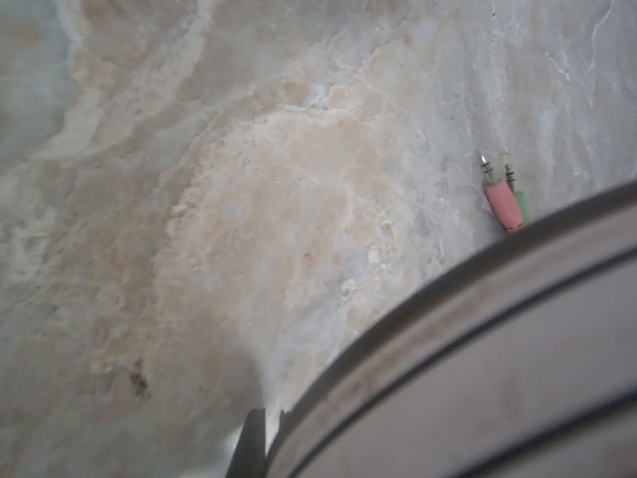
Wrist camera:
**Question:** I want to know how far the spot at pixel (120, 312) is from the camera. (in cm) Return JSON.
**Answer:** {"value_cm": 7.8}

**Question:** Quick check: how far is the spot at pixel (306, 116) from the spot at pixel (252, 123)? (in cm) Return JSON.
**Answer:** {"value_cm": 2.1}

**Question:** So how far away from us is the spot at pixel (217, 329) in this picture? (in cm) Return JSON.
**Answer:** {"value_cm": 9.3}

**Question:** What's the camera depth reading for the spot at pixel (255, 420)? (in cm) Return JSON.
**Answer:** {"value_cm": 8.2}

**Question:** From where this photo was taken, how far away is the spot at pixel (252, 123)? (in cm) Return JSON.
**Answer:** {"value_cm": 10.0}

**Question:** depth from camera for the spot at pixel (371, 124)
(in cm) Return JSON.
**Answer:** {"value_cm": 12.7}

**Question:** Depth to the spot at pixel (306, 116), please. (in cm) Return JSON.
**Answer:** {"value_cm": 11.1}

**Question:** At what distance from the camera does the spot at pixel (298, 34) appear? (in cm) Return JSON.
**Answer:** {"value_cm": 10.9}

